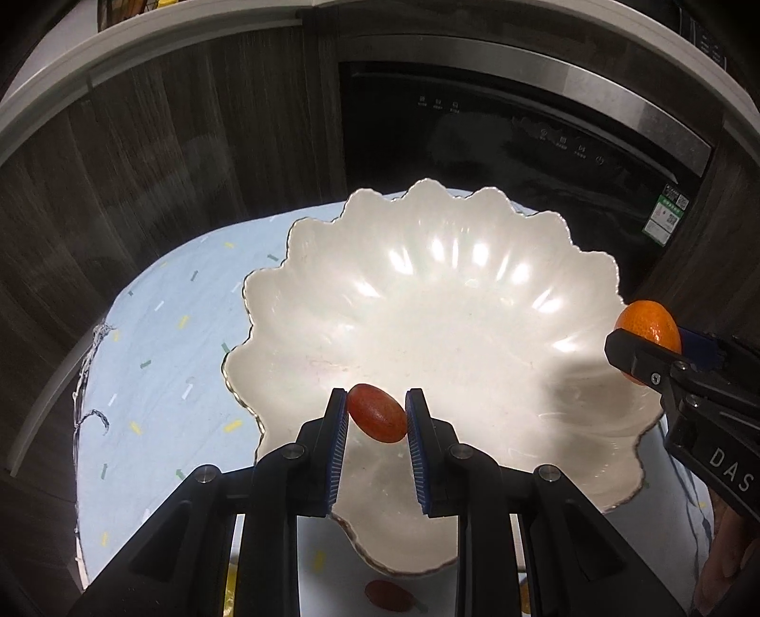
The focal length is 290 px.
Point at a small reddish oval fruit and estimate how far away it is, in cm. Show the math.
Position in the image: (377, 413)
Edges: (363, 432), (390, 395)
Apparent span = sqrt((390 - 363)^2 + (432 - 395)^2) = 46 px
Physical span ≈ 1.8 cm
Depth = focal length * physical span / apparent span = 290 * 1.8 / 46 = 11.3 cm
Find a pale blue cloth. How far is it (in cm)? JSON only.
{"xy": [157, 332], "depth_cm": 22.8}
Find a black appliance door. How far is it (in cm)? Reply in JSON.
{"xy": [499, 157], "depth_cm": 34.6}
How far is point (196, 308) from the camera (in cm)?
24.6
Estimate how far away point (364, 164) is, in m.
0.51
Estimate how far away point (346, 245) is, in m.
0.23
